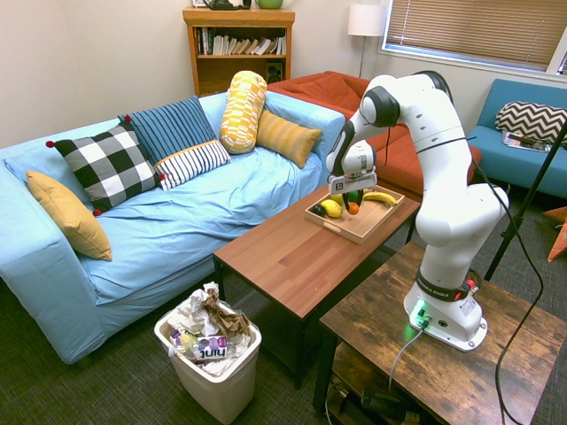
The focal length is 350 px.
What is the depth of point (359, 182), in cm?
142.5
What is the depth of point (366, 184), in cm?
143.6
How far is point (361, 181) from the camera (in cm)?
142.6
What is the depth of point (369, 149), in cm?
125.4
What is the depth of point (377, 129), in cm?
106.7
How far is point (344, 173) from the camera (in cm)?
124.7
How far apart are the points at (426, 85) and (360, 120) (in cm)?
24.7
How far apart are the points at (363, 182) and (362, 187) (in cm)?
2.0
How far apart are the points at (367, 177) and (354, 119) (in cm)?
37.2
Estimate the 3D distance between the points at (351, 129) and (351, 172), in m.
0.195
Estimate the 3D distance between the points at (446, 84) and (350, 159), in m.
0.419
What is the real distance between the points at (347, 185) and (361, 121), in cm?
38.4
